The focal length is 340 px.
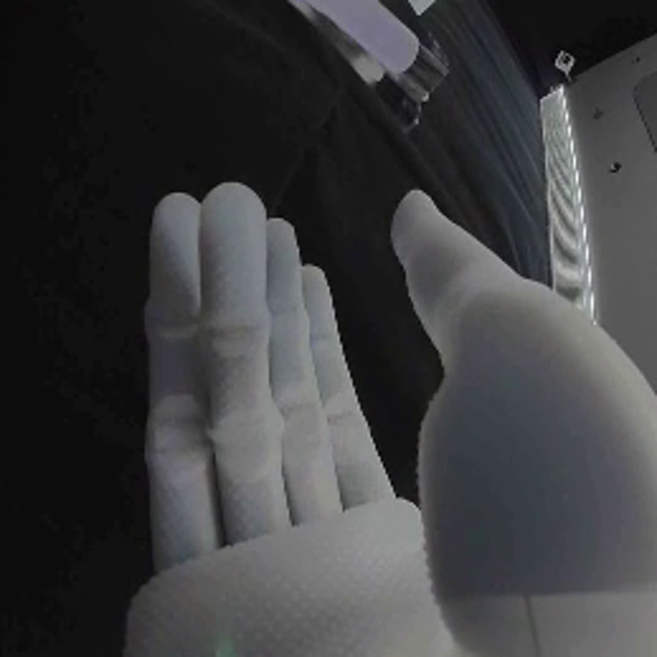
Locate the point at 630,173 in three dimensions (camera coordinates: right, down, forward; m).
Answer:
(1.688, -0.765, 1.370)

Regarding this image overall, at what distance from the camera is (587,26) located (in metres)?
1.76

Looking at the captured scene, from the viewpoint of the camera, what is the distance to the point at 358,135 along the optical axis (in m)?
0.83

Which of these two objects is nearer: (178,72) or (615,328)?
(178,72)

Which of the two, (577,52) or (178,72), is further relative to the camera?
(577,52)

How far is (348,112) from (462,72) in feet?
2.92

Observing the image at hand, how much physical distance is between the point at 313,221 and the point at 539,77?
112.67 inches

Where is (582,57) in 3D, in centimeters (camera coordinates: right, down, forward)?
(197.4, -188.3, 195.8)

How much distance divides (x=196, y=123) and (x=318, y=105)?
12.33 inches

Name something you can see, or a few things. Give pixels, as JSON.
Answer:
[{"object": "palm", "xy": [292, 577]}]

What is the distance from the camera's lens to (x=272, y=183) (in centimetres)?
66.0

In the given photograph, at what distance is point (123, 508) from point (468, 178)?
1275 mm

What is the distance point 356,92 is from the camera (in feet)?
2.75

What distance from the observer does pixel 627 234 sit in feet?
4.21

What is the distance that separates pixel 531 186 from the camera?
1.65 metres

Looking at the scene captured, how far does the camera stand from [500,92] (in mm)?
1624

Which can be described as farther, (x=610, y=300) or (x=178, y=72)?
(x=610, y=300)

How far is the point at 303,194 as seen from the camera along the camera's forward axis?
70.3cm
